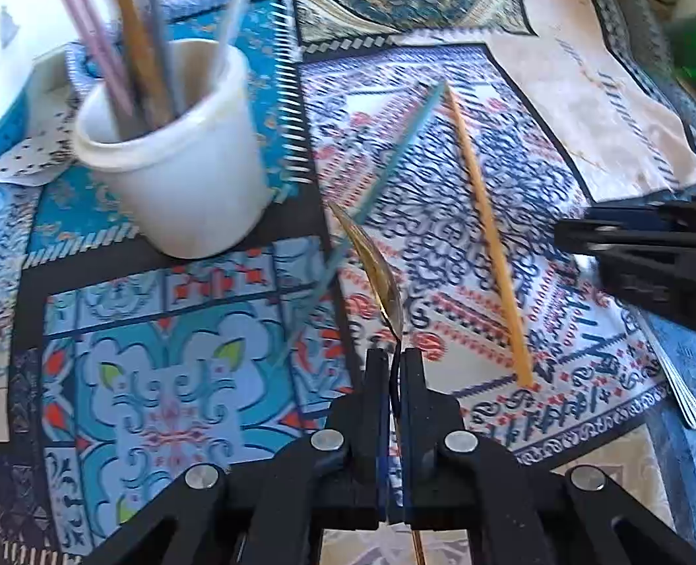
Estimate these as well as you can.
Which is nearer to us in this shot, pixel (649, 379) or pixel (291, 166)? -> pixel (649, 379)
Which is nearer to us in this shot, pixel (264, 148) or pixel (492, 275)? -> pixel (492, 275)
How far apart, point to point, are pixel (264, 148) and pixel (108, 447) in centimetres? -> 21 cm
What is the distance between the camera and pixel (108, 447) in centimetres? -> 18 cm
